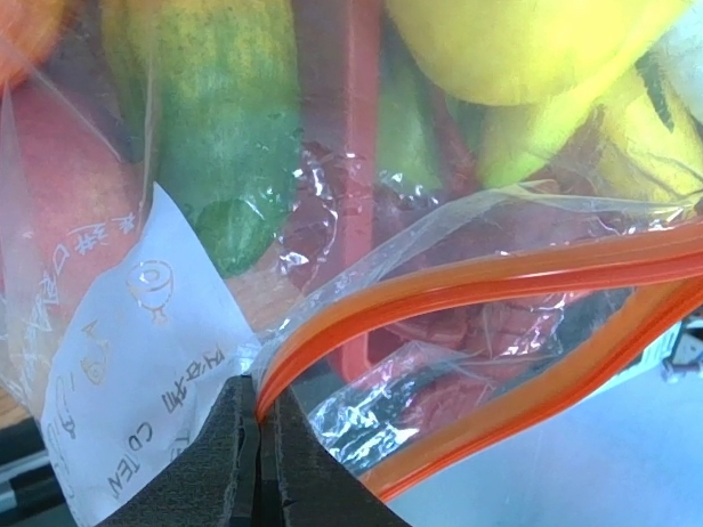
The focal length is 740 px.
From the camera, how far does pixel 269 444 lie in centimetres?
10.4

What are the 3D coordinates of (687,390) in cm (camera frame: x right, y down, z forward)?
(31.1, 12.1, 72.7)

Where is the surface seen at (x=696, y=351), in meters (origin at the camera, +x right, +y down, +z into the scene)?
(0.303, 0.080, 0.692)

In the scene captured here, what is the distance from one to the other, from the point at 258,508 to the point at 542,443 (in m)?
0.57

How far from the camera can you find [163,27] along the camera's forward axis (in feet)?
0.66

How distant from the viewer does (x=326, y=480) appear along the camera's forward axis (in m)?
0.09

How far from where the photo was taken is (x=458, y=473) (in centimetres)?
55.6

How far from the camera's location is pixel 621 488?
0.75m

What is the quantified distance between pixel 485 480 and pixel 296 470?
1.730 ft

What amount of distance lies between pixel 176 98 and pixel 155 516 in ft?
0.48

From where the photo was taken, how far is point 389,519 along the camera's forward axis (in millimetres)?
78

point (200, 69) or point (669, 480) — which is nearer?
point (200, 69)

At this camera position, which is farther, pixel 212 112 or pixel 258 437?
pixel 212 112

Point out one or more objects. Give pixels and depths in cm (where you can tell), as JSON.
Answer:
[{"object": "green-orange mango", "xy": [209, 74], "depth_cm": 20.3}, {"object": "pink peach", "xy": [38, 203]}, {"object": "orange zipper", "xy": [552, 258]}]

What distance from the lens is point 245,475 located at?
9.3 cm

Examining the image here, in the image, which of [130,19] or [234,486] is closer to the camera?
[234,486]

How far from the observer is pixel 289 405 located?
12.1cm

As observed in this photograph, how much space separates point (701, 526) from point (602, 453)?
37.2 centimetres
